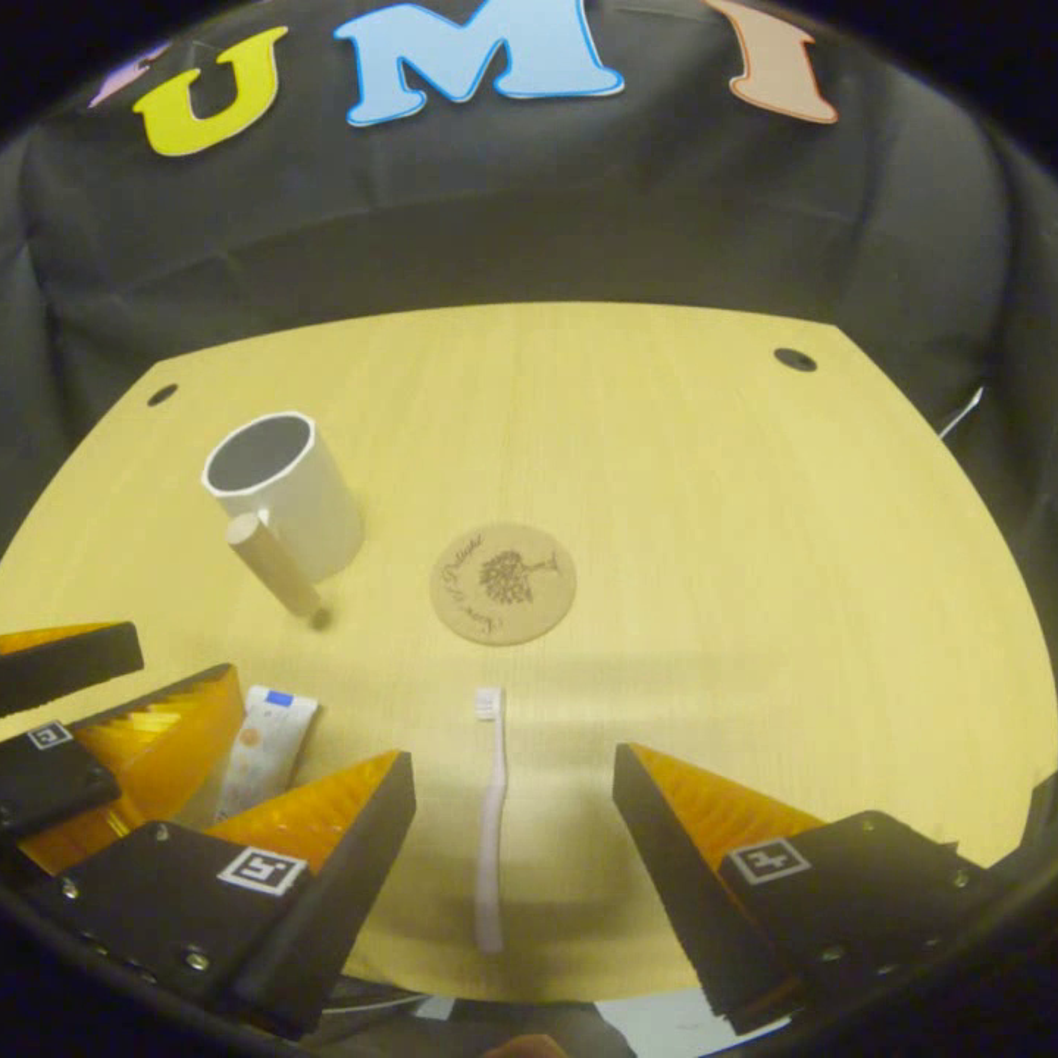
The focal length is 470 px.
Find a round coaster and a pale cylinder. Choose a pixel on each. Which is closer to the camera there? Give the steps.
Round coaster: pixel (506, 567), depth: about 28.5 cm
Pale cylinder: pixel (252, 538), depth: about 19.1 cm
Comparison: 19.1 < 28.5
Closer to the camera: pale cylinder
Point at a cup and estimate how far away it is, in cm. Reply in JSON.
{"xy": [291, 472], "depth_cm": 22.3}
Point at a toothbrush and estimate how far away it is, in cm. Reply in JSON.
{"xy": [487, 692], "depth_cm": 23.4}
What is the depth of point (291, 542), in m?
0.248
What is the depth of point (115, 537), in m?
0.335
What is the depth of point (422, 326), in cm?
55.2
